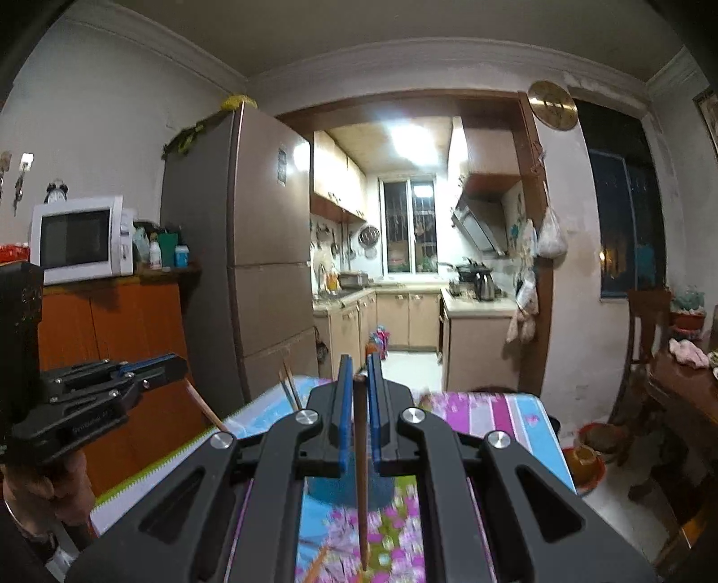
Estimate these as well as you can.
Tell me the distance from the viewpoint to the refrigerator at (251, 251). In metres, please. Tell me briefly.
Answer:
The estimated depth of the refrigerator at (251, 251) from the camera is 1.02 m.
What distance is there between the lit kitchen at (404, 269) and the refrigerator at (251, 251)? In metres, please. Tell me briefly.
Answer:
The Euclidean distance from the lit kitchen at (404, 269) to the refrigerator at (251, 251) measures 2.91 m.
The surface at (260, 119) is how far from the camera? In metres, please. Tell me briefly.
Answer:
The surface at (260, 119) appears at a camera distance of 0.96 m.
If I'm looking through this camera, how far away is the lit kitchen at (404, 269)? In metres, please. Tell me briefly.
Answer:
Relative to the camera, the lit kitchen at (404, 269) sits at a depth of 3.73 m.
